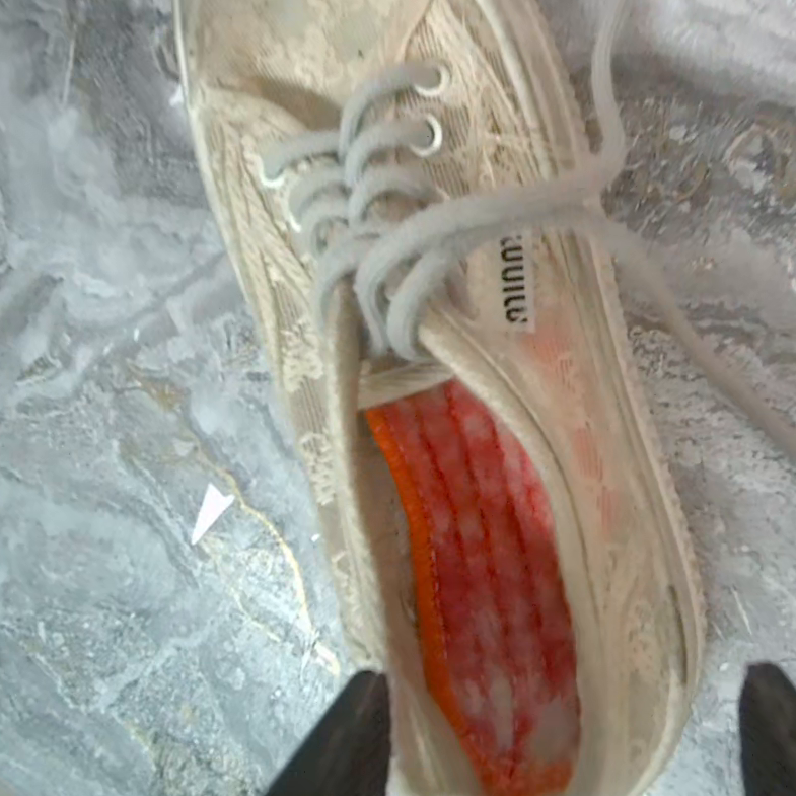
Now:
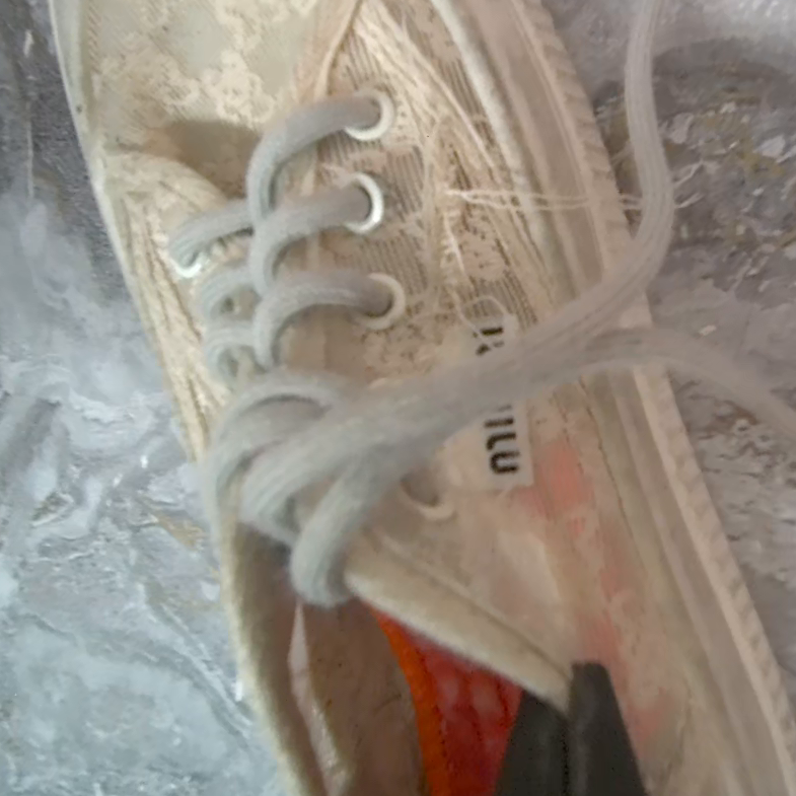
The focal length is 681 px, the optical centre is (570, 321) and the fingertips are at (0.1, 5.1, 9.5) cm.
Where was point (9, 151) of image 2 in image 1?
[50, 62]
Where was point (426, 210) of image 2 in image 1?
[470, 146]
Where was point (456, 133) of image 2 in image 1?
[493, 98]
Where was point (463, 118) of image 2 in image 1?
[499, 89]
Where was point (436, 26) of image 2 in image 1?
[483, 25]
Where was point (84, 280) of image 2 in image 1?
[104, 176]
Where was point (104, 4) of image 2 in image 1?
out of view
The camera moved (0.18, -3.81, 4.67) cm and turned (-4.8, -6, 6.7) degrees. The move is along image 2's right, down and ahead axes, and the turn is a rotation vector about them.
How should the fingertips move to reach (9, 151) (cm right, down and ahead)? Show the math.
In image 1: (50, 62)
Lens distortion: small
With the camera's turn undone = (50, 62) rotated by (4.8, 6, -6.7) degrees = (113, 73)
Shift in x = 113 - 9 = 104 px
Pixels from centre = 113 - 570 = -457 px
Depth = (focal length · move right - pixels from centre · move ahead) / shift = (681 · 0.18 - (-457) · 4.67) / 104 = (122.58 - (-2134.19)) / 104 = 2256.77 / 104 = 21.7 cm
Right of the camera ≈ -17.9 cm
Down from the camera ≈ -5.0 cm
From the fingertips = (right, down, depth) - fingertips = (-17.9, -5.0, 21.7) - (0.1, 5.1, 9.5) = (-18.0, -10.1, 12.2) cm
If I closed now, would that point be between the fingertips? no
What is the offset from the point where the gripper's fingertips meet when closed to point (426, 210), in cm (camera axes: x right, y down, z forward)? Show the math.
In image 1: (470, 146)
Lens distortion: small, but non-square pixels can throw off triangulation
Depth ≈ 12.0 cm
Right of the camera ≈ -2.5 cm
Down from the camera ≈ -1.8 cm
From the fingertips = (right, down, depth) - fingertips = (-2.5, -1.8, 12.0) - (0.1, 5.1, 9.5) = (-2.6, -6.9, 2.5) cm
If I closed now, would that point be between the fingertips? no
